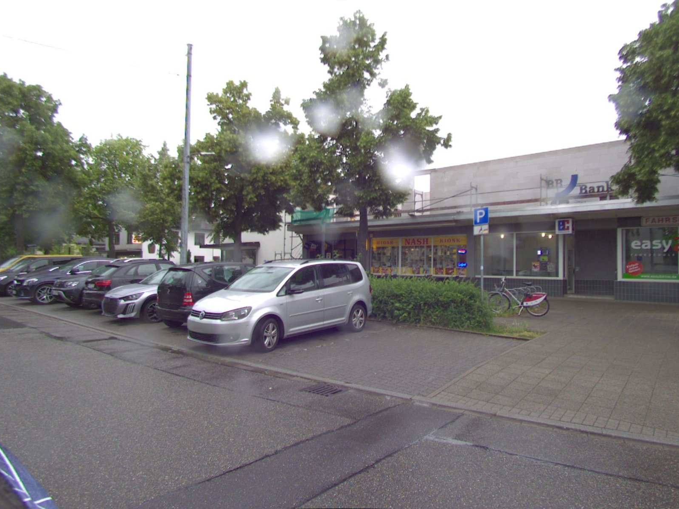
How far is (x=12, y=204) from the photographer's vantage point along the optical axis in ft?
87.9

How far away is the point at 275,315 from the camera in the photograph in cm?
782

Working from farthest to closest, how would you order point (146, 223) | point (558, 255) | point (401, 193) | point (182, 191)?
point (146, 223), point (182, 191), point (558, 255), point (401, 193)

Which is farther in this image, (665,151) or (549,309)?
(549,309)

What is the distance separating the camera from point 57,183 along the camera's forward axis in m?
28.8

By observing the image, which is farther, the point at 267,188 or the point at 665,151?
the point at 267,188

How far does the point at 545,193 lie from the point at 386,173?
7.90m

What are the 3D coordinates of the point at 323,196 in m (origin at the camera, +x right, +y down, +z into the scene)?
(-0.70, -2.49, 18.73)

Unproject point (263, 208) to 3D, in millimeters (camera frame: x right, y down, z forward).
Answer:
(-4904, -2891, 27465)

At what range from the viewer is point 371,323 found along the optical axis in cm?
1102

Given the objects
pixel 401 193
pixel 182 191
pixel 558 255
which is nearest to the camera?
pixel 401 193

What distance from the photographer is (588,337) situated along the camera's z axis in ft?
28.4

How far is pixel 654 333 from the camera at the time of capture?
9.16 metres

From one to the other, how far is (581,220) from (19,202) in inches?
1229

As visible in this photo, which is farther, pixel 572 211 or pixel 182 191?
pixel 182 191

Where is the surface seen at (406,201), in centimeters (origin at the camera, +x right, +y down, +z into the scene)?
(252, -196, 1594)

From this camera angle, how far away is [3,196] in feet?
86.3

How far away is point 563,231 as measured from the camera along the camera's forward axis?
57.3 ft

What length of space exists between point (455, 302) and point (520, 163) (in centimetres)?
1168

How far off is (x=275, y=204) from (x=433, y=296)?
15448 mm

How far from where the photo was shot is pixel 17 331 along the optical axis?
987cm

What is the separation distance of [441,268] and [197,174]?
43.0ft

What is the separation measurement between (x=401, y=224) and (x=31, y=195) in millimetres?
22992
